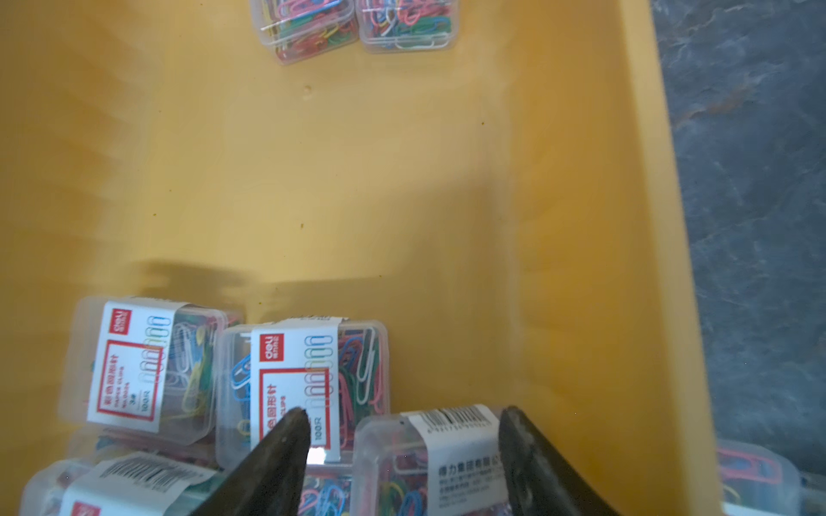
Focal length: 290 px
[request] What's the range from the camera to the barcode case at (451,446), in inches?
[reply] Looking through the camera, the barcode case at (451,446) is about 4 inches away.
[request] Relative to the gripper, is the barcode case at (451,446) on the left?
[reply] no
